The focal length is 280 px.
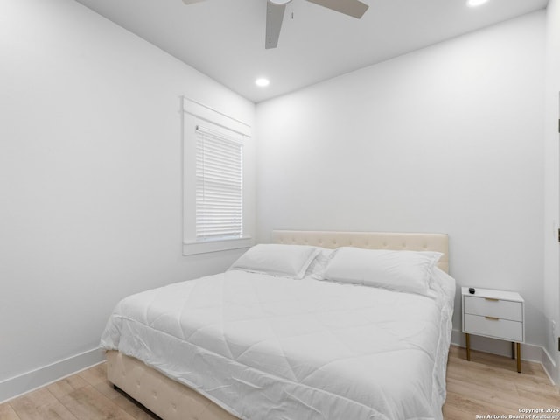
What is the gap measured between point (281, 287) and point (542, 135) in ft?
7.97

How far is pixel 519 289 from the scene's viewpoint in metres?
2.33

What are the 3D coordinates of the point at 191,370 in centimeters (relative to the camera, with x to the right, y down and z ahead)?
(-45, 81, 143)

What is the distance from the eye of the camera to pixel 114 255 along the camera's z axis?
7.89ft

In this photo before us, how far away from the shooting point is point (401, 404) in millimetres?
938

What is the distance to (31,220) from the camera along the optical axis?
6.36 feet

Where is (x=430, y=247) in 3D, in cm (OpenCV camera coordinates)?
(140, 35, 263)

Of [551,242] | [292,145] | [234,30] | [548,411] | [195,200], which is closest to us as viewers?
[548,411]

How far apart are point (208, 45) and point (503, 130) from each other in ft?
9.07

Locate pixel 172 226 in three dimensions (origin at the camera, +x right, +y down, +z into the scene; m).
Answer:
(-1.09, 0.16, 2.88)

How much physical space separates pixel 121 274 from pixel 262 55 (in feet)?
8.17

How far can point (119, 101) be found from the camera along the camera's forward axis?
2.44 meters

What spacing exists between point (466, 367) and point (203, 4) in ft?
11.5

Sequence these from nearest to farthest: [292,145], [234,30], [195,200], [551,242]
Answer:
[551,242]
[234,30]
[195,200]
[292,145]

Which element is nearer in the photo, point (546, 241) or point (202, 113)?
point (546, 241)

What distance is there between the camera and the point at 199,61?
2992mm

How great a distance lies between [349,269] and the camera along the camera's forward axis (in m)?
2.38

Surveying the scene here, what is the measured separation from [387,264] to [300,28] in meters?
2.15

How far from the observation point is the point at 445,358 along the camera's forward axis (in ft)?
5.76

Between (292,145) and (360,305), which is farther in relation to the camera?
(292,145)

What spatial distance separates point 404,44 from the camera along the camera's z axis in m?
2.72

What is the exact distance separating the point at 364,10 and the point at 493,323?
2.45 m

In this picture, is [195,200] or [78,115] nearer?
[78,115]
